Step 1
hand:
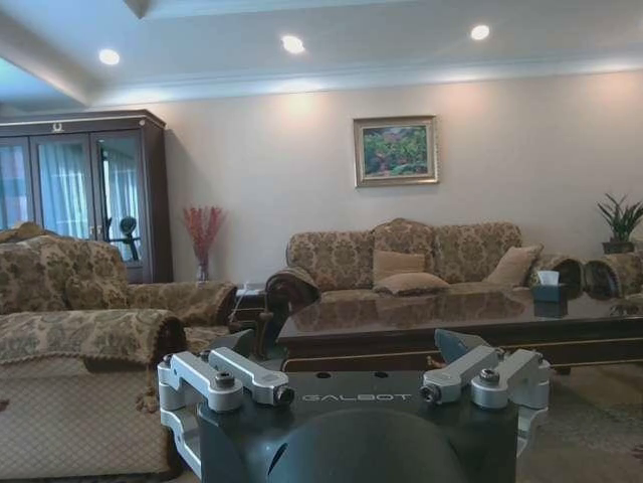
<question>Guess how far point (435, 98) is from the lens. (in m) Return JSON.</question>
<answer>{"value_m": 3.79}</answer>
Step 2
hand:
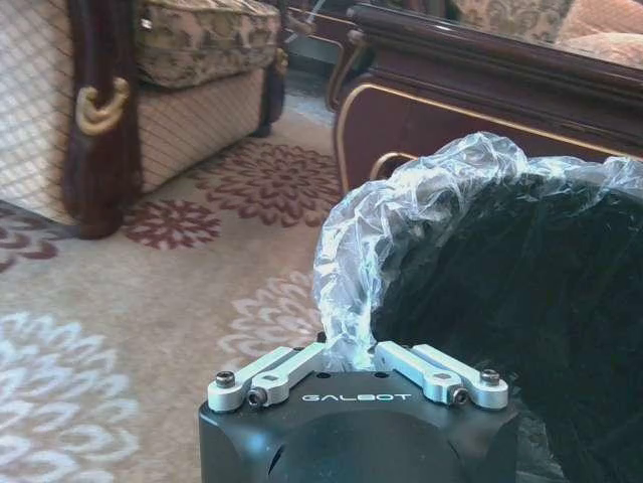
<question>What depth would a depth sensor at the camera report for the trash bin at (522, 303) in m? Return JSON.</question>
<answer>{"value_m": 0.25}</answer>
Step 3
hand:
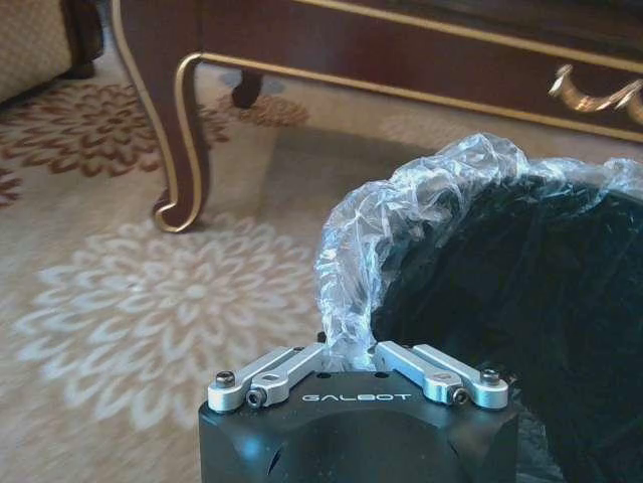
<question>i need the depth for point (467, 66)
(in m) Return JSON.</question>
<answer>{"value_m": 0.55}</answer>
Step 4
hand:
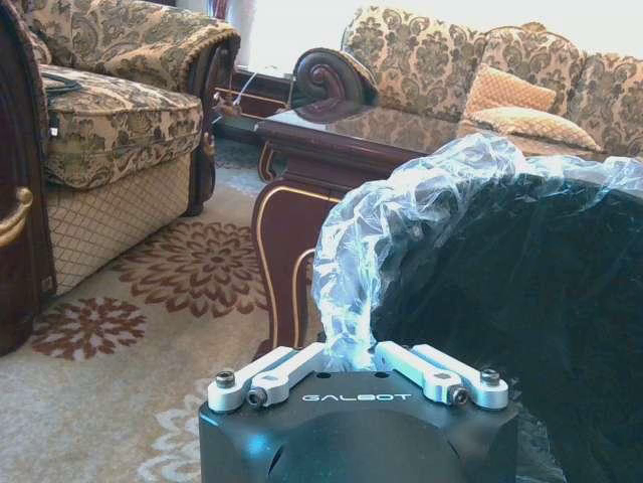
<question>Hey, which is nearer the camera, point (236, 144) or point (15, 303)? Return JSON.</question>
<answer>{"value": "point (15, 303)"}</answer>
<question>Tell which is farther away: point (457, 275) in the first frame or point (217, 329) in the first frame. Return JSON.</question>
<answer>{"value": "point (457, 275) in the first frame"}</answer>
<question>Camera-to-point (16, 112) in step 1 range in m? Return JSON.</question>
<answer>{"value_m": 3.77}</answer>
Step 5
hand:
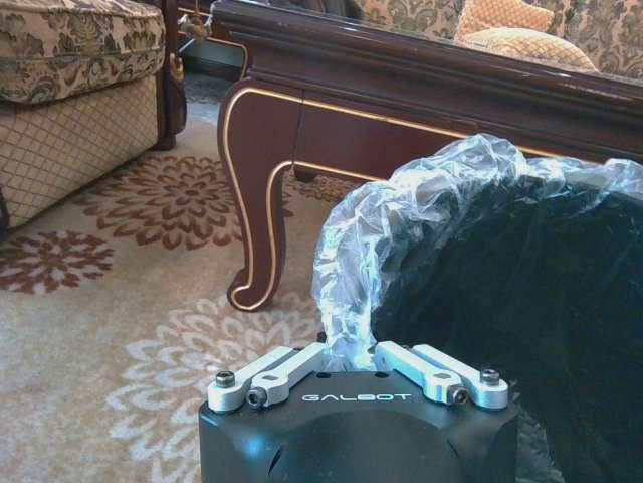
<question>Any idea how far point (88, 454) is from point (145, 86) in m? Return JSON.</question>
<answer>{"value_m": 1.00}</answer>
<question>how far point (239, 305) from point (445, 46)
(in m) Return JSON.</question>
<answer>{"value_m": 0.55}</answer>
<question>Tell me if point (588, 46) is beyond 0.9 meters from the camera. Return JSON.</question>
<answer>{"value": true}</answer>
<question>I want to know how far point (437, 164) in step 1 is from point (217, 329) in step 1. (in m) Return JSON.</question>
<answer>{"value_m": 2.66}</answer>
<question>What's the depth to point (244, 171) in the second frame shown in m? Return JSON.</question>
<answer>{"value_m": 1.24}</answer>
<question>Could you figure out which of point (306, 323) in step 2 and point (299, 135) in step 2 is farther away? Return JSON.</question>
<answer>{"value": "point (299, 135) in step 2"}</answer>
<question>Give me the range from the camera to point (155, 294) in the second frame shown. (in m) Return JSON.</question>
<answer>{"value_m": 0.73}</answer>
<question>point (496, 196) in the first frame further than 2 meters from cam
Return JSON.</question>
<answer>{"value": true}</answer>
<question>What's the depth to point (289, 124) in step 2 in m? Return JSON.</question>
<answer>{"value_m": 1.71}</answer>
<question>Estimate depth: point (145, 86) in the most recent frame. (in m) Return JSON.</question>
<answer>{"value_m": 1.14}</answer>
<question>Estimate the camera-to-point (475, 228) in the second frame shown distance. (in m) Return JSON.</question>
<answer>{"value_m": 0.22}</answer>
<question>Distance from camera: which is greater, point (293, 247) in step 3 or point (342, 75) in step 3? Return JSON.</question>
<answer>{"value": "point (293, 247) in step 3"}</answer>
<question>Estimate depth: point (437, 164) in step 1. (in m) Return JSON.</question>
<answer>{"value_m": 3.79}</answer>
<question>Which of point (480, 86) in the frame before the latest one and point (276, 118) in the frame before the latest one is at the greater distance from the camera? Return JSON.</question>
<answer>{"value": "point (480, 86) in the frame before the latest one"}</answer>
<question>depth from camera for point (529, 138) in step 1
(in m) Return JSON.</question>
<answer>{"value_m": 3.78}</answer>
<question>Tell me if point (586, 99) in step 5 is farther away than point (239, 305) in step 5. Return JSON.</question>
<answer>{"value": false}</answer>
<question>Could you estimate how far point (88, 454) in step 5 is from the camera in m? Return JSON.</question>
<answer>{"value_m": 0.50}</answer>
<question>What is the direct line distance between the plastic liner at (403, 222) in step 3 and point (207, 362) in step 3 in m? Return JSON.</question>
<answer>{"value_m": 0.42}</answer>
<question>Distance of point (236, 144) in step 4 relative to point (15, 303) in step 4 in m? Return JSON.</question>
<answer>{"value_m": 2.12}</answer>
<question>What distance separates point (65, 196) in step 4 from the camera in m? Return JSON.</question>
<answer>{"value_m": 0.80}</answer>
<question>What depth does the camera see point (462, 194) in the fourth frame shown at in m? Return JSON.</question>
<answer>{"value_m": 0.21}</answer>
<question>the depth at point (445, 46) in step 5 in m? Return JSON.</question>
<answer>{"value_m": 0.48}</answer>
